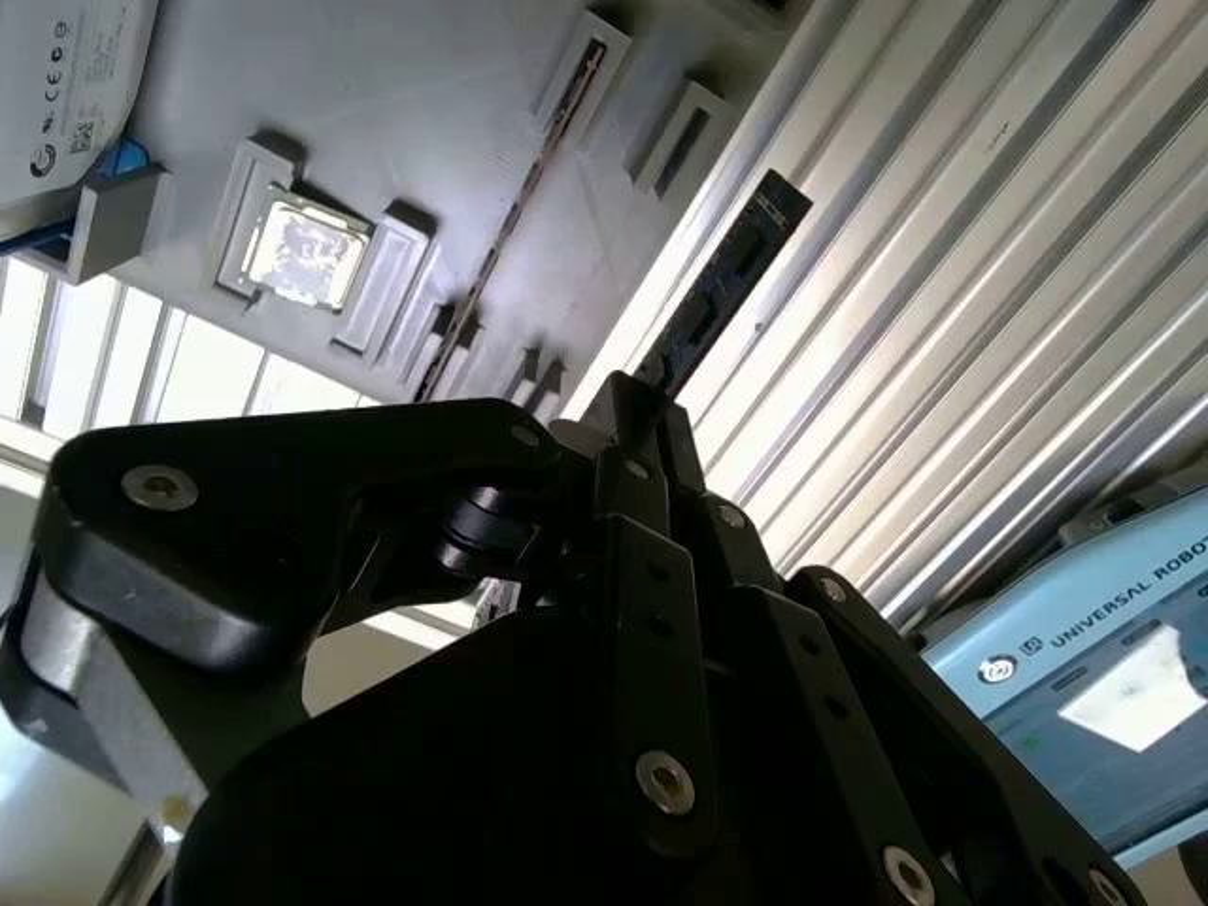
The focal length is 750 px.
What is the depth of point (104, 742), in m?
0.070
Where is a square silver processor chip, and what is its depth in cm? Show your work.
Location: (304, 250)
Edge pixels: (287, 299), (324, 206)
Span in pixels = √((324 - 287)² + (299 - 206)²) = 100 px
True span ≈ 3.5 cm
Depth = focal length × true span / span in pixels = 750 × 3.5 / 100 = 26.2 cm
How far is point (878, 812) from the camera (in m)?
0.067
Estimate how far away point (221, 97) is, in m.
0.237
